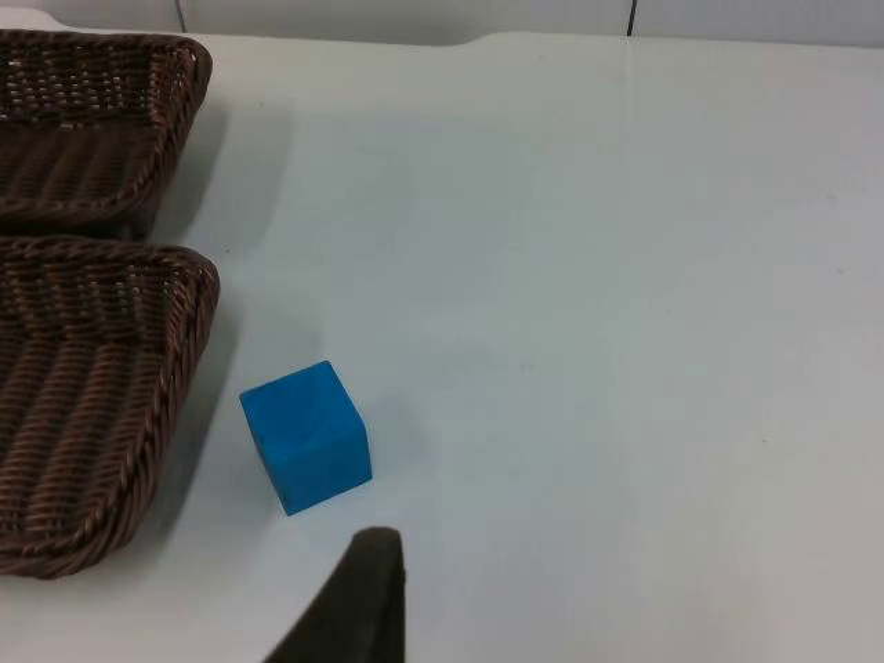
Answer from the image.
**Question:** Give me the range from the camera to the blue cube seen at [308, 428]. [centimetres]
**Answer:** Roughly 40.9 cm from the viewpoint.

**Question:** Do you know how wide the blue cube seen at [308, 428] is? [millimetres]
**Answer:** 50 mm wide.

